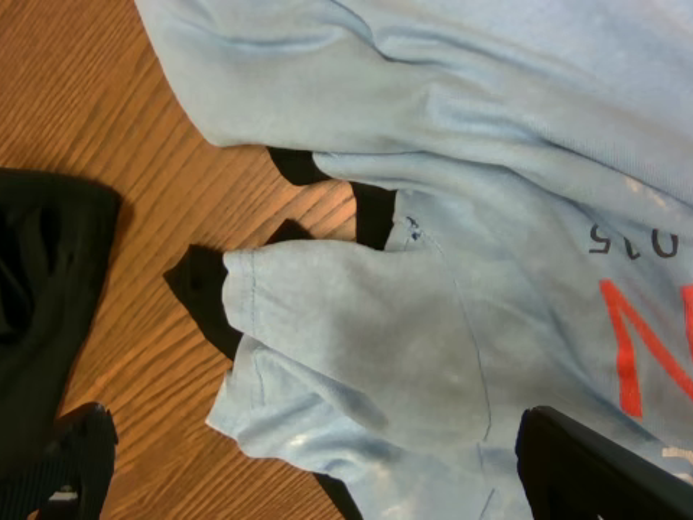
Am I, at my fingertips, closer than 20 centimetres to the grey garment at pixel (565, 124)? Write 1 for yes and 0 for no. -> 1
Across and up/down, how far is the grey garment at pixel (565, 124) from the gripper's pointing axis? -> right 9.4 centimetres, up 4.4 centimetres
